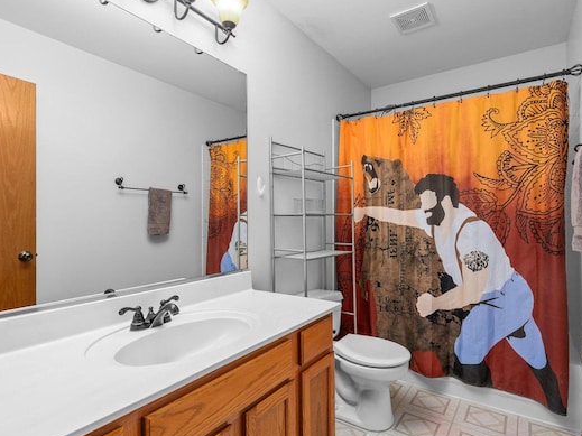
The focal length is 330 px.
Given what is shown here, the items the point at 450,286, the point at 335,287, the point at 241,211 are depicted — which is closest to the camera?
the point at 241,211

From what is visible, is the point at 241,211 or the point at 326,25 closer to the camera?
the point at 241,211

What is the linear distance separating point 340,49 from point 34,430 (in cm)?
261

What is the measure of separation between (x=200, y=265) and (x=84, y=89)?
836 millimetres

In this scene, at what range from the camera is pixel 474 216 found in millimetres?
2048

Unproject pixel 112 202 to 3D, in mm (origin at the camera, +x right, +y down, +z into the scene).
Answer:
(-663, -59, 1247)

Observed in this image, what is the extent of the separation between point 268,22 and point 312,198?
3.72ft

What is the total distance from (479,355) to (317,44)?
2.38 meters

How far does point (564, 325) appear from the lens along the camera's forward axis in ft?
5.92

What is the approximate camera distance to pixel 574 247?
1.35 meters

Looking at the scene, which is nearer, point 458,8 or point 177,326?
point 177,326

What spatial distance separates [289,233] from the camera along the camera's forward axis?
212cm

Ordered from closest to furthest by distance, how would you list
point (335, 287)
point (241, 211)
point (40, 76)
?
point (40, 76), point (241, 211), point (335, 287)

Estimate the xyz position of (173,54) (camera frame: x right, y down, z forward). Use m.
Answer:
(-0.51, -0.72, 1.45)

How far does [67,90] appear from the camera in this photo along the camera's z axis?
1125 mm

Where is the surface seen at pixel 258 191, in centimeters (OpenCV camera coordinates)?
(-18, -15, 186)

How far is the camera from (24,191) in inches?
40.7

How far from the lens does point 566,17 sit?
6.59 ft

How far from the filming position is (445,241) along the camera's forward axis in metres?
2.12

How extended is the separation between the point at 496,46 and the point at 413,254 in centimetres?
167

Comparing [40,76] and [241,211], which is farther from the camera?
[241,211]

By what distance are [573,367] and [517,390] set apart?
343 mm

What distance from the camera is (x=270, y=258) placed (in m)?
1.93
